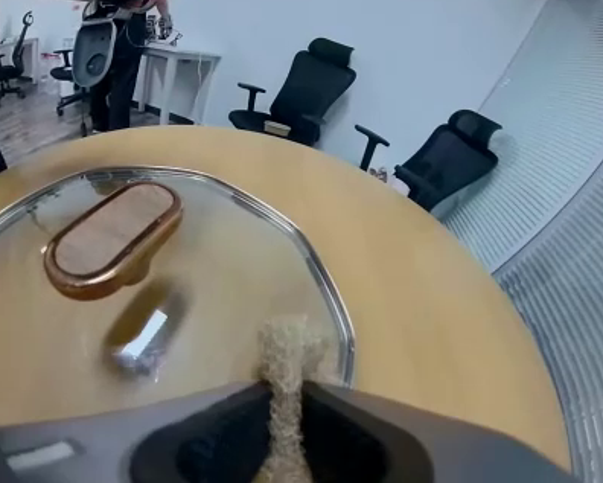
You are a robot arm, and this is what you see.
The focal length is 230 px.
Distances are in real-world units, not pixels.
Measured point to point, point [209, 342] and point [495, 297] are 56.4cm apart.
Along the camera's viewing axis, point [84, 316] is 10.3cm out.
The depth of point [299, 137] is 153.0cm.
